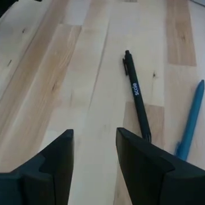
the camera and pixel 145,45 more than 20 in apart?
no
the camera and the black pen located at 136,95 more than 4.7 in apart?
yes
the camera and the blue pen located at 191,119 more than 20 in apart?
no
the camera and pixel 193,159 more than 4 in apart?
yes
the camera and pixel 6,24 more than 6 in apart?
yes
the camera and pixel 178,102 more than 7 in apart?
yes
